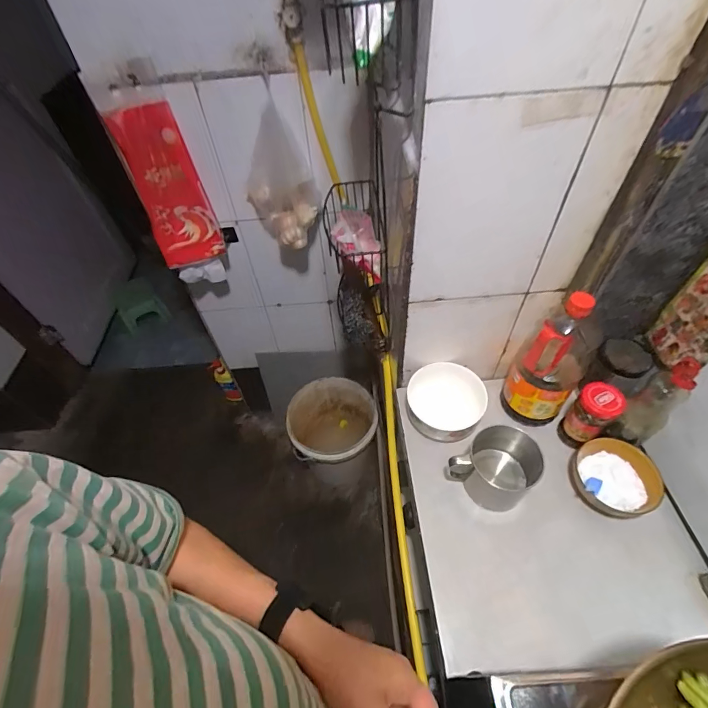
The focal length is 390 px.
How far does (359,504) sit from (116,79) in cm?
134.2

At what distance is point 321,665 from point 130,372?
173.3 centimetres

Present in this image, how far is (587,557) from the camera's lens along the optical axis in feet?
2.091

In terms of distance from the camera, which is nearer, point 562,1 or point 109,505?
point 109,505

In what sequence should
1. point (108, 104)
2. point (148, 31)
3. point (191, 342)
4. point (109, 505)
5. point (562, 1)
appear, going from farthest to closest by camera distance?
point (191, 342), point (108, 104), point (148, 31), point (562, 1), point (109, 505)

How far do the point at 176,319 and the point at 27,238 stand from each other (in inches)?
26.78

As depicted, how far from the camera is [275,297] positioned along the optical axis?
1.172 metres

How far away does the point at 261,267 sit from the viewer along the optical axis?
109.0 cm

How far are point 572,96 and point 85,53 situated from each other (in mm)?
871

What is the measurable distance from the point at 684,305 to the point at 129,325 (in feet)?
6.862

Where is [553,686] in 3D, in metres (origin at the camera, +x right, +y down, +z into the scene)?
(0.232, 0.387, 0.459)

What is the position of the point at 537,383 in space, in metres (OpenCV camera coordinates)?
(0.314, 0.050, 0.673)

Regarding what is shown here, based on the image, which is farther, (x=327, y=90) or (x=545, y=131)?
(x=327, y=90)

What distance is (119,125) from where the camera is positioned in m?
0.746

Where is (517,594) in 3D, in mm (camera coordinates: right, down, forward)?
(256, 377, 616)

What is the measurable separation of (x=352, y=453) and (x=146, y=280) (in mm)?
1488

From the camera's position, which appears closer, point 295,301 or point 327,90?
point 327,90

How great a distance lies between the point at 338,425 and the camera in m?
1.509

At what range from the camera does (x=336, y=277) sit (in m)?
1.117

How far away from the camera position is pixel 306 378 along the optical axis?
1512mm

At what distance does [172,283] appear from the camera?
2.086 meters

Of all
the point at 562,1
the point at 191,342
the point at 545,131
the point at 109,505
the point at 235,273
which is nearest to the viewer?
the point at 109,505

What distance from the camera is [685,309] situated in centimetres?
62.5
